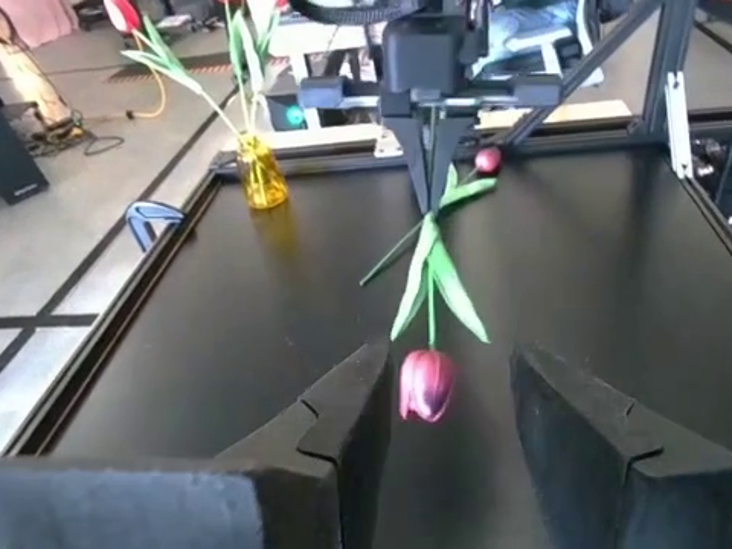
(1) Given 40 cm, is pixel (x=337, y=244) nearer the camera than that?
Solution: nope
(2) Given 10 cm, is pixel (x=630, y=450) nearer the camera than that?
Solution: yep
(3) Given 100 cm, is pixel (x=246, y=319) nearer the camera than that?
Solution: yep
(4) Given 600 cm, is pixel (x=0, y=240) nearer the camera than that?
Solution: yep
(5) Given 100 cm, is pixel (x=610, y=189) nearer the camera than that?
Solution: yep
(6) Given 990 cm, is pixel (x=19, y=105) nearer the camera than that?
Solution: yep
